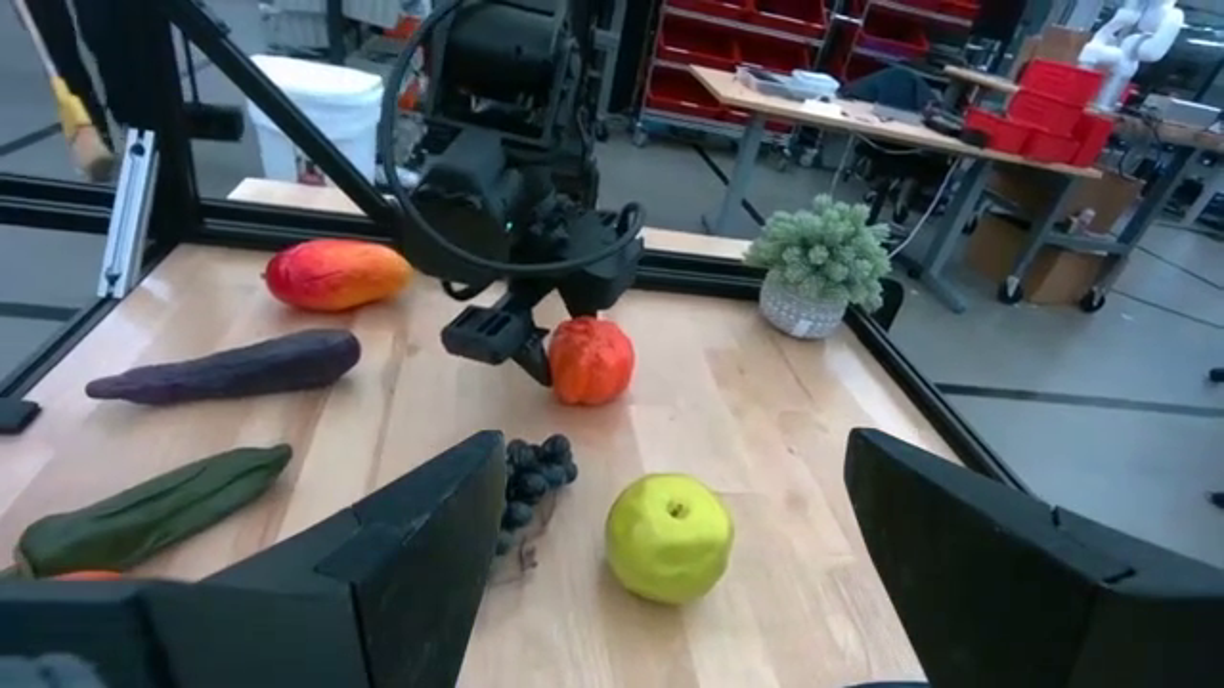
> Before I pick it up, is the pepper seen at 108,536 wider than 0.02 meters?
Yes.
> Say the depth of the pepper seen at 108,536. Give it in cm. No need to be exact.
31 centimeters.
